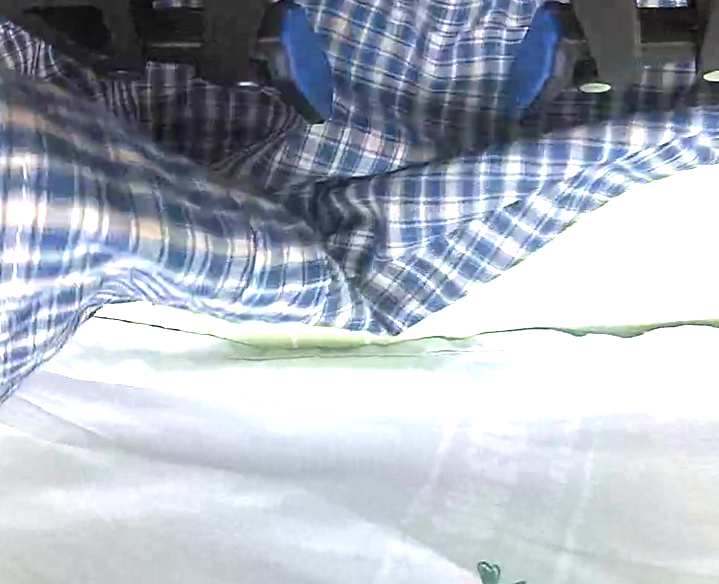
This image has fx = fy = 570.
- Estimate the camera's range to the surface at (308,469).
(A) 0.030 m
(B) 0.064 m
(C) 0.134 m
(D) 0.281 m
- D
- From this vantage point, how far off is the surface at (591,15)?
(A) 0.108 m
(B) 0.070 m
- B
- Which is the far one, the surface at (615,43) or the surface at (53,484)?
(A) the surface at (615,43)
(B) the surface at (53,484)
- B
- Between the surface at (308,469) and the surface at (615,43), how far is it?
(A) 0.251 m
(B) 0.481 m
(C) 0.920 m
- A
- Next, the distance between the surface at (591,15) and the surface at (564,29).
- 0.012 m
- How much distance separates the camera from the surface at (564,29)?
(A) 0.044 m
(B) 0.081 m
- B
